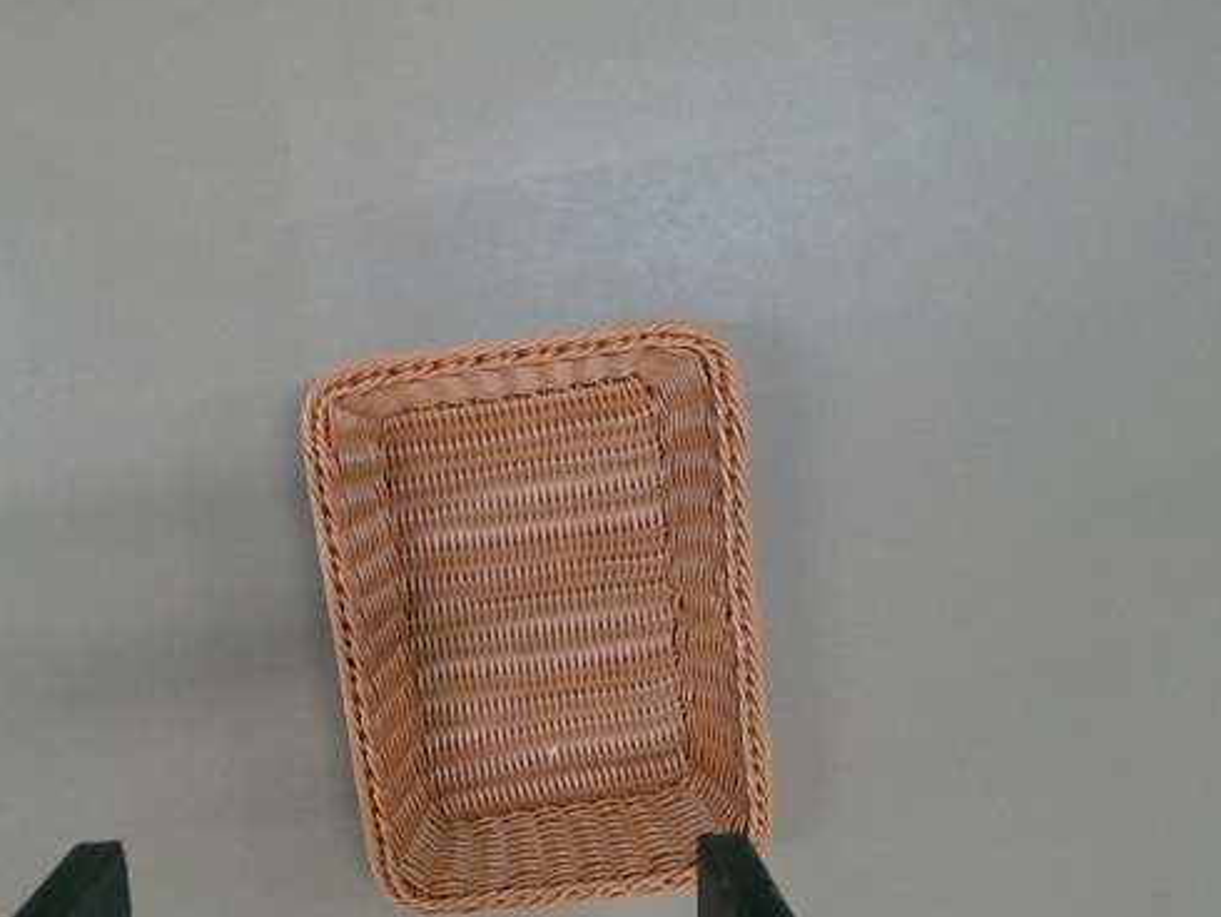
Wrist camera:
Side to side, the width of the basket near x=532, y=522 is about 24 cm.
